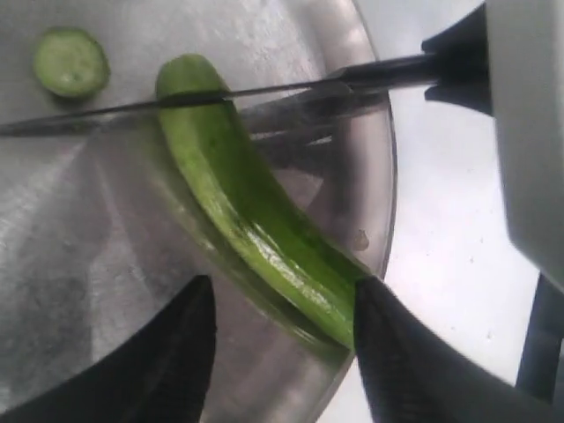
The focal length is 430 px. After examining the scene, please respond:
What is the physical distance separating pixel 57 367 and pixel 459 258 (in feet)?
0.694

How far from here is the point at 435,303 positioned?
24.0cm

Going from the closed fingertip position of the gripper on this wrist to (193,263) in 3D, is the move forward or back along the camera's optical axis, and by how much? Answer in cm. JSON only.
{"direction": "forward", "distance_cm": 4.0}

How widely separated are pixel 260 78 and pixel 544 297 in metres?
0.233

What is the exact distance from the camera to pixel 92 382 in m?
0.070

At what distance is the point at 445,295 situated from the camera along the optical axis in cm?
24.5

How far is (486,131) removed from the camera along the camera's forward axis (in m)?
0.285

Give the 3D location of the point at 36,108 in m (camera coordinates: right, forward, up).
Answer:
(-0.075, 0.135, 0.026)

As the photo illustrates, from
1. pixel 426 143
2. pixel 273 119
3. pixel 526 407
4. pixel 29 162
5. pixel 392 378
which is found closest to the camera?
pixel 526 407

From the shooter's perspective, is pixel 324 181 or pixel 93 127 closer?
pixel 93 127

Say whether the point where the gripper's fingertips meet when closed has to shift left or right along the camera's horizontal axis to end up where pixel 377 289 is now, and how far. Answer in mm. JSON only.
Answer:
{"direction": "right", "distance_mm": 23}

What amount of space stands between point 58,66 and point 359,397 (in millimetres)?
185

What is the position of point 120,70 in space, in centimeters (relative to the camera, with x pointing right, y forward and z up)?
(-5.5, 15.0, 4.2)

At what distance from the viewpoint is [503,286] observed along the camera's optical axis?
27.2 centimetres

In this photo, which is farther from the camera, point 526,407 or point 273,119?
point 273,119

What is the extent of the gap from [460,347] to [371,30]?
0.650 feet

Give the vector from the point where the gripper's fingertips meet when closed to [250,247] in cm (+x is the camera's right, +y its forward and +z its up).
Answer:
(-1.1, 2.0, 1.4)

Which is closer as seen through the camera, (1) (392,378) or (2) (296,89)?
(1) (392,378)

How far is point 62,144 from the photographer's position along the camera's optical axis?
0.464 ft

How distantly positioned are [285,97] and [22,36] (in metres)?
0.097

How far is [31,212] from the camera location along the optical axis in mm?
135

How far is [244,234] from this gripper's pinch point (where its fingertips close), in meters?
0.029

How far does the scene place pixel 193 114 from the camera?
13.6cm

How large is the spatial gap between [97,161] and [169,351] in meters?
0.081

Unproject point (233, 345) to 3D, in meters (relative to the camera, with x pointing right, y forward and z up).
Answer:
(-0.018, 0.165, -0.058)

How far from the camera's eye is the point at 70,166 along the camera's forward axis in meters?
0.142

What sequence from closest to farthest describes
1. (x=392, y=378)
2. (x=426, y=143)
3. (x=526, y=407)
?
(x=526, y=407)
(x=392, y=378)
(x=426, y=143)
